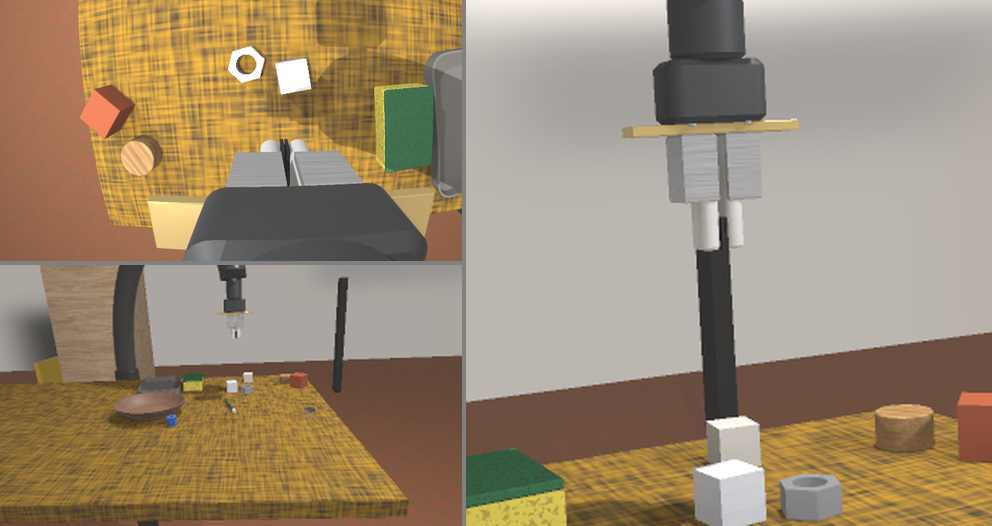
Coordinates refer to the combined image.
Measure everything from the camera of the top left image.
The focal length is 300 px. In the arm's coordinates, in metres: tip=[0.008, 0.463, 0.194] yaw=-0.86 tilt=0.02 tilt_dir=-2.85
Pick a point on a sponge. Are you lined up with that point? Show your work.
Sponge: pixel (404, 125)
Where the gripper would land: (275, 108)
Offset right in the picture ~ 0.130 m
Offset up in the picture ~ -0.012 m
Picture right, in the arm's axes = (cos(yaw), sin(yaw)) = (cos(-0.86), sin(-0.86)) = (0.652, -0.758)
Picture up, in the arm's axes = (-sin(yaw), cos(yaw)) = (0.758, 0.652)
Move = offset right * picture right + offset up * picture up = 0.130 * (0.652, -0.758) + (-0.012) * (0.758, 0.652) = (0.076, -0.106) m
New position = tip + move = (0.008, 0.463) + (0.076, -0.106) = (0.084, 0.357) m
Length of the move = sqrt(0.076**2 + (-0.106)**2) = 0.130 m
Lined up (within 0.02 m)? 0.130 >= 0.02, so no
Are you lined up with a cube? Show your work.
Cube: pixel (292, 76)
Where the gripper would land: (275, 108)
Offset right in the picture ~ 0.015 m
Offset up in the picture ~ 0.036 m
Picture right, in the arm's axes = (cos(yaw), sin(yaw)) = (cos(-0.86), sin(-0.86)) = (0.652, -0.758)
Picture up, in the arm's axes = (-sin(yaw), cos(yaw)) = (0.758, 0.652)
Move = offset right * picture right + offset up * picture up = 0.015 * (0.652, -0.758) + 0.036 * (0.758, 0.652) = (0.037, 0.012) m
New position = tip + move = (0.008, 0.463) + (0.037, 0.012) = (0.045, 0.475) m
Length of the move = sqrt(0.037**2 + 0.012**2) = 0.039 m
Lined up (within 0.02 m)? 0.039 >= 0.02, so no
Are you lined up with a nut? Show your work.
Nut: pixel (234, 64)
Where the gripper would land: (275, 108)
Offset right in the picture ~ -0.040 m
Offset up in the picture ~ 0.048 m
Picture right, in the arm's axes = (cos(yaw), sin(yaw)) = (cos(-0.86), sin(-0.86)) = (0.652, -0.758)
Picture up, in the arm's axes = (-sin(yaw), cos(yaw)) = (0.758, 0.652)
Move = offset right * picture right + offset up * picture up = -0.040 * (0.652, -0.758) + 0.048 * (0.758, 0.652) = (0.010, 0.062) m
New position = tip + move = (0.008, 0.463) + (0.010, 0.062) = (0.018, 0.525) m
Length of the move = sqrt(0.010**2 + 0.062**2) = 0.063 m
Lined up (within 0.02 m)? 0.063 >= 0.02, so no
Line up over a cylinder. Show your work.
Cylinder: pixel (140, 155)
Where the gripper would land: (275, 108)
Offset right in the picture ~ -0.146 m
Offset up in the picture ~ -0.044 m
Picture right, in the arm's axes = (cos(yaw), sin(yaw)) = (cos(-0.86), sin(-0.86)) = (0.652, -0.758)
Picture up, in the arm's axes = (-sin(yaw), cos(yaw)) = (0.758, 0.652)
Move = offset right * picture right + offset up * picture up = -0.146 * (0.652, -0.758) + (-0.044) * (0.758, 0.652) = (-0.129, 0.082) m
New position = tip + move = (0.008, 0.463) + (-0.129, 0.082) = (-0.121, 0.545) m
Length of the move = sqrt((-0.129)**2 + 0.082**2) = 0.153 m
Lined up before moving (within 0.02 m)? 0.153 >= 0.02, so no
